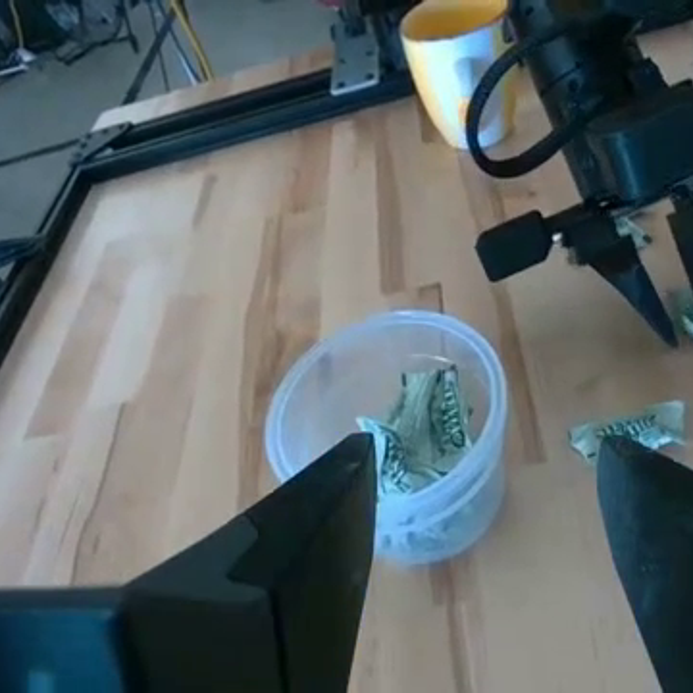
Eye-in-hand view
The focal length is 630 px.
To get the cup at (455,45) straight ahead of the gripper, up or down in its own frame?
up
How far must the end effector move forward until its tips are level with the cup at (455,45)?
40.0 cm
